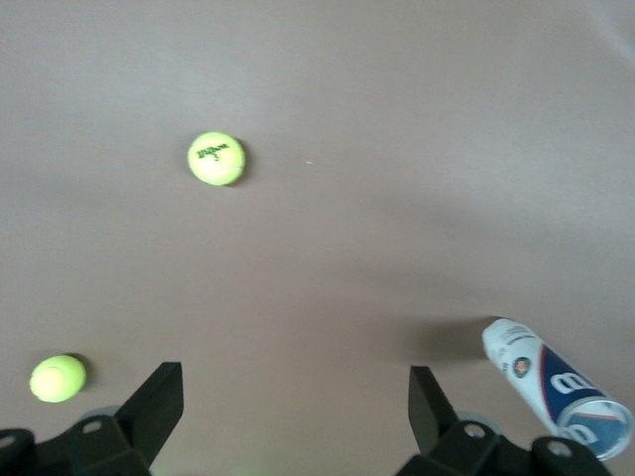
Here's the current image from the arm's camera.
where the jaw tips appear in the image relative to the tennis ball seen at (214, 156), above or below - Below.
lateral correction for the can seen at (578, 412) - Right.
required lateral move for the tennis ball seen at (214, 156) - Left.
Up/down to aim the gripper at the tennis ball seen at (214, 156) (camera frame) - Up.
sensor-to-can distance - 40cm.
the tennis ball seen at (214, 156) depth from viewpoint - 48cm.
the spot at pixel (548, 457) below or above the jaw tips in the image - Below.
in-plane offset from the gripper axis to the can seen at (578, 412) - Right: 28cm; down: 14cm.
